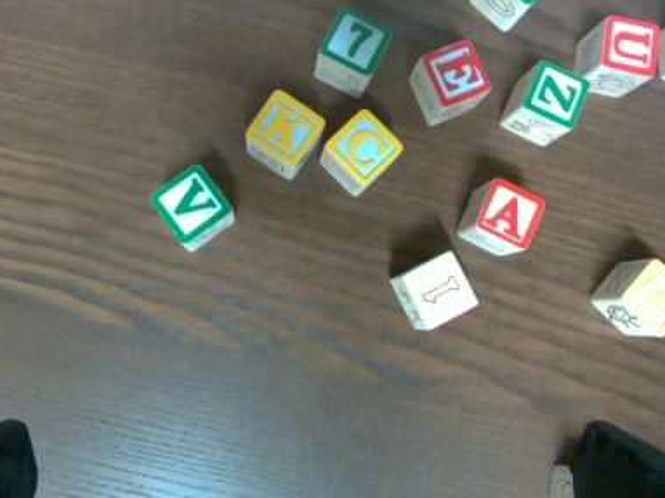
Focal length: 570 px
Q1. Can you tell which is nearer the fingertips, the wooden cube at column 645, row 299 or the yellow cube at column 362, row 150?
A1. My pick is the yellow cube.

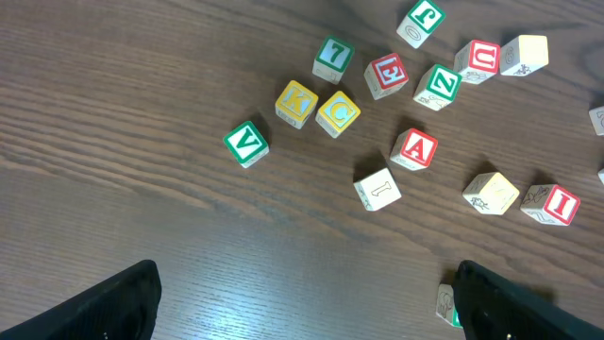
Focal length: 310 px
Q2. Can you tell which is nearer the fingertips, the yellow cube at column 296, row 102 or the wooden cube at column 492, row 194?
A2. My pick is the yellow cube.

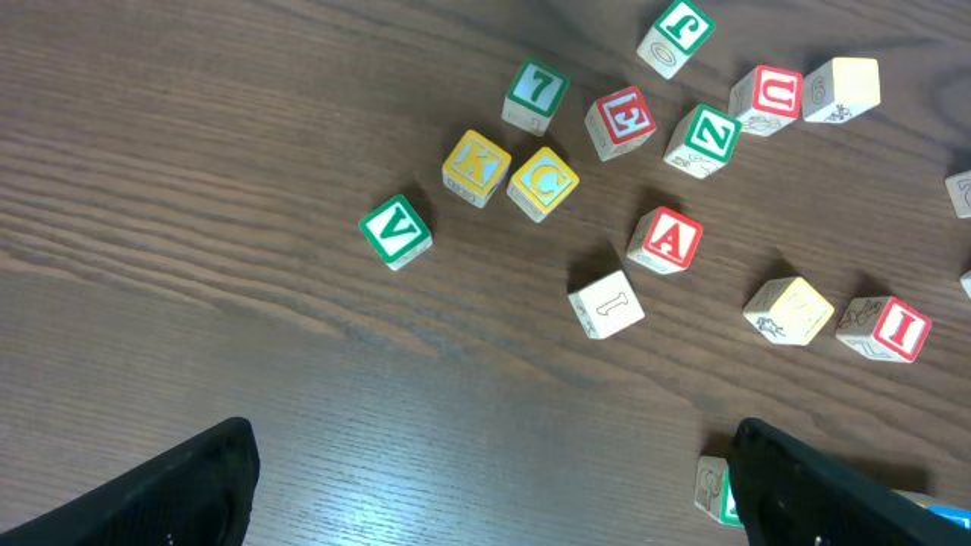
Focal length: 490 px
Q3. Can you tell which is nearer the fingertips, the wooden cube at column 885, row 331 or the yellow cube at column 477, row 164?
A3. My pick is the yellow cube.

